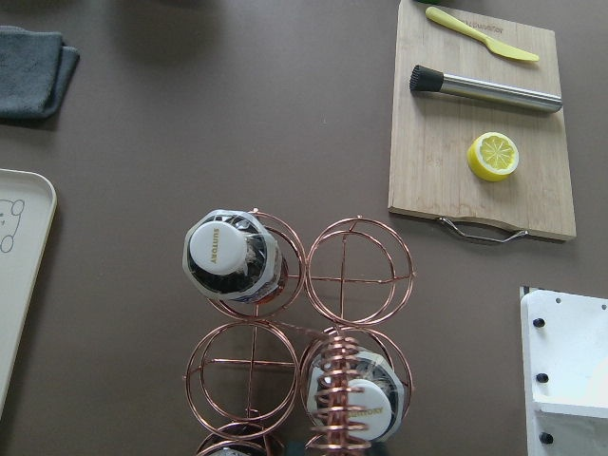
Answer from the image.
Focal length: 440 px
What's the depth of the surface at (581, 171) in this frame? Close to 23.5 in.
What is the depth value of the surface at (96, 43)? The surface at (96, 43) sits about 21.9 in away.
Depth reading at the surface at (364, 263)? The surface at (364, 263) sits about 20.1 in away.
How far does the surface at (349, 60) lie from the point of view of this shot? Maybe 23.7 in.
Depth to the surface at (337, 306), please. Estimated at 19.3 in.
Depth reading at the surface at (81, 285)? About 18.1 in from the camera.
